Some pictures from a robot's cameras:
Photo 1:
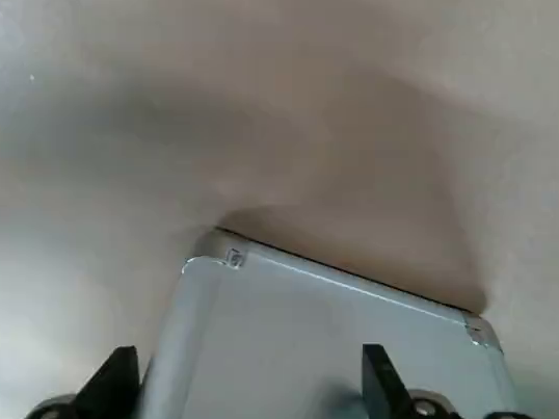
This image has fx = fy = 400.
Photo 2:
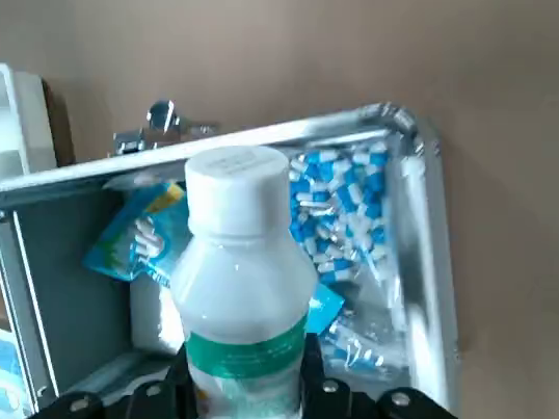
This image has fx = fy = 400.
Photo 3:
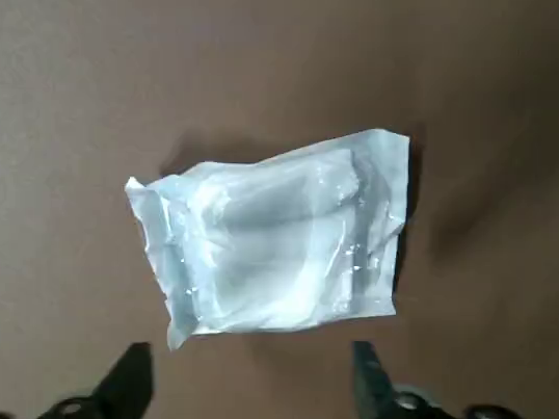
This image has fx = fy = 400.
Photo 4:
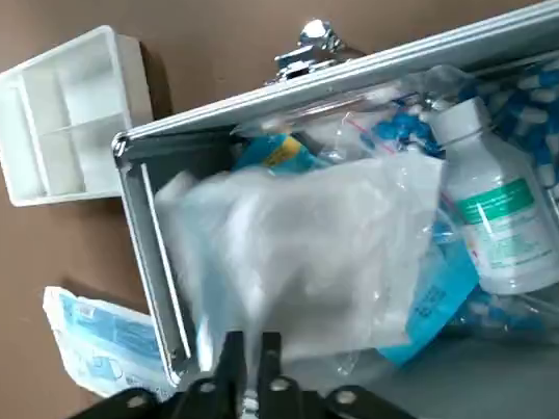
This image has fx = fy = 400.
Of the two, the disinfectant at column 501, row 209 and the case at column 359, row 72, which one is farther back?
Looking at the disinfectant at column 501, row 209 and the case at column 359, row 72, the one further back is the disinfectant.

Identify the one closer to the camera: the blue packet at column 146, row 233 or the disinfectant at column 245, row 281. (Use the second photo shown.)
Comparing how far the blue packet at column 146, row 233 and the disinfectant at column 245, row 281 are from the camera, the nearer is the disinfectant.

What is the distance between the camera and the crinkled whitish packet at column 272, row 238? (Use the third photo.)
The crinkled whitish packet at column 272, row 238 has a depth from the camera of 167 mm.

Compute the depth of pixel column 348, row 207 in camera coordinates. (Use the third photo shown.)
The image puts pixel column 348, row 207 at a depth of 163 mm.

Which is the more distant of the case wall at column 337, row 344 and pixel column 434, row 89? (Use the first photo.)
For the case wall at column 337, row 344 versus pixel column 434, row 89, the deeper object is the case wall at column 337, row 344.

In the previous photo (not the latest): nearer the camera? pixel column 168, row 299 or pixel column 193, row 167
Of pixel column 193, row 167 and pixel column 168, row 299, the one nearer the lens is pixel column 193, row 167.

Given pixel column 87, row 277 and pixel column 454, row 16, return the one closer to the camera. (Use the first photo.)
Of pixel column 87, row 277 and pixel column 454, row 16, nearest the camera position is pixel column 454, row 16.

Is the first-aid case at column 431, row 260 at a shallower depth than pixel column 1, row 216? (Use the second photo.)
yes

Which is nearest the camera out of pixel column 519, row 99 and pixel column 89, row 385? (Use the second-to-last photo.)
Between pixel column 519, row 99 and pixel column 89, row 385, the lens is nearest to pixel column 519, row 99.

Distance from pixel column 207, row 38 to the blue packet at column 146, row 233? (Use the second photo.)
The distance from the blue packet at column 146, row 233 to pixel column 207, row 38 is 148 mm.

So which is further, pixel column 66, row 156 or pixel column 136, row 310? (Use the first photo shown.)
Of pixel column 66, row 156 and pixel column 136, row 310, the more distant from the viewpoint is pixel column 136, row 310.

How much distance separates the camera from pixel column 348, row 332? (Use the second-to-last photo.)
The estimated depth of pixel column 348, row 332 from the camera is 212 mm.

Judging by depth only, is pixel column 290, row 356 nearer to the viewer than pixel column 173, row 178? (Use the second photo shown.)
yes

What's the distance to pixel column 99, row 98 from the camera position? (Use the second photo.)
Measured from the camera, pixel column 99, row 98 is 346 mm away.

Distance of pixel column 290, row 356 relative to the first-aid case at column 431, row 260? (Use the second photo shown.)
Going straight from the first-aid case at column 431, row 260 to pixel column 290, row 356 covers 60 mm.

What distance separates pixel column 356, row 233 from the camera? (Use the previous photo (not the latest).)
Judging by eye, pixel column 356, row 233 is 170 mm from the camera.

